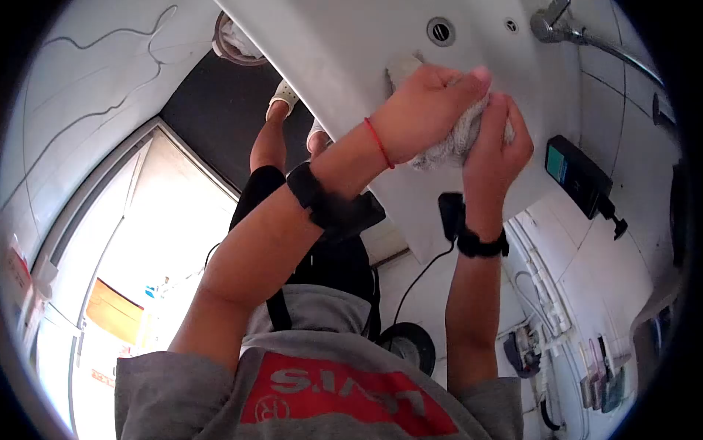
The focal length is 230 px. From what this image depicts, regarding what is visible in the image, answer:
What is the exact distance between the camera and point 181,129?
35.69 inches

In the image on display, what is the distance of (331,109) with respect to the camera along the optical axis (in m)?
0.246

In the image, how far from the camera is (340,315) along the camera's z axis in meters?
0.397

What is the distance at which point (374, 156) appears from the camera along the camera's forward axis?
181 millimetres

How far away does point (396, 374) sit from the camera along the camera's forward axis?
0.216 metres

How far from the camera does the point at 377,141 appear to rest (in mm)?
172

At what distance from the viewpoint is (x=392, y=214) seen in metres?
0.394

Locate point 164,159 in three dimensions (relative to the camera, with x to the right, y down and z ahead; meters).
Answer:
(-1.055, -0.343, 0.922)

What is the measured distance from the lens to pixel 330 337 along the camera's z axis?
298 millimetres

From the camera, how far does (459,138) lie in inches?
6.76

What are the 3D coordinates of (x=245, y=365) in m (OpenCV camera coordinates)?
(-0.109, 0.153, 0.182)
